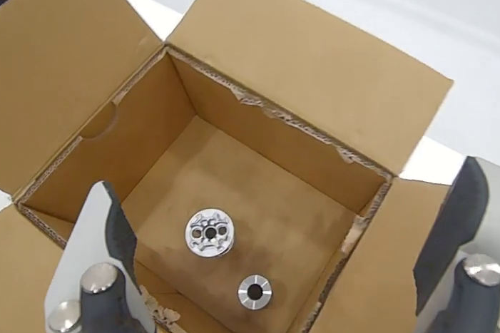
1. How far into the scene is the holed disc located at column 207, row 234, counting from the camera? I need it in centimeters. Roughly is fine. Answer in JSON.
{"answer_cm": 41}
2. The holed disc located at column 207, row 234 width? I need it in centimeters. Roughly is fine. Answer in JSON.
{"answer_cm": 6}
